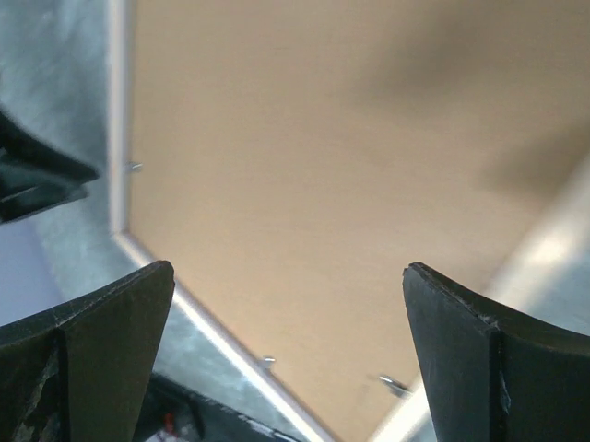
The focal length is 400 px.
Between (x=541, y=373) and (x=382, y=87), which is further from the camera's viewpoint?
(x=382, y=87)

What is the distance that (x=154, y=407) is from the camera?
1.726 ft

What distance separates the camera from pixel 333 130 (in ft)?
0.75

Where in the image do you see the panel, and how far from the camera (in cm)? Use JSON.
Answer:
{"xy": [320, 157], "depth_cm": 24.0}

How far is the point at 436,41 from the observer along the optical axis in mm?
178

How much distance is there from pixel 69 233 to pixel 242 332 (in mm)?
359

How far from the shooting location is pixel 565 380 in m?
0.06

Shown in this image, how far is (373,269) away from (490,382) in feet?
0.52

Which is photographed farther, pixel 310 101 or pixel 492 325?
pixel 310 101

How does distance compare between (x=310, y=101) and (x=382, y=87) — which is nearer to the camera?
(x=382, y=87)

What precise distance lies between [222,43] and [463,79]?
158 millimetres

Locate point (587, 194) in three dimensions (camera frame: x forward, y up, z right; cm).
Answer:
(16.0, 1.1, 12.0)

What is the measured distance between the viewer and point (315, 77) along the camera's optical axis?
0.736 feet

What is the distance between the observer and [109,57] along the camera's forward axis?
0.36m

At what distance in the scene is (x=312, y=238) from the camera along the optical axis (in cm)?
26.5

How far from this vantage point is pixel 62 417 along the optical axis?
82mm

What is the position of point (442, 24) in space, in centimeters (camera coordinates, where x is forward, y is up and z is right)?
(17.5, 8.7, 6.5)

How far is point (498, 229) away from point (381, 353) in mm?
114
